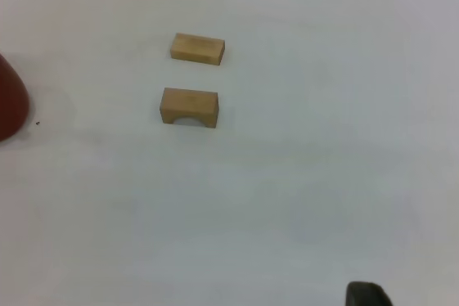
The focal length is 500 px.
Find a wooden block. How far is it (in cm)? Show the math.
Pixel: (191, 48)
Edges: (172, 45), (223, 53)
Size in pixels = sqrt((223 - 172)^2 + (53 - 45)^2) = 52 px
Real size ≈ 6.2 cm
Depth = focal length * real size / size in pixels = 500 * 6.2 / 52 = 59.6 cm
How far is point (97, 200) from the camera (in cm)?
51.7
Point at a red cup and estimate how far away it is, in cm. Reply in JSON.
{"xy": [2, 96], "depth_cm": 52.4}
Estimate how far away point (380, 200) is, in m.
0.516
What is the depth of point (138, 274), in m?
0.479
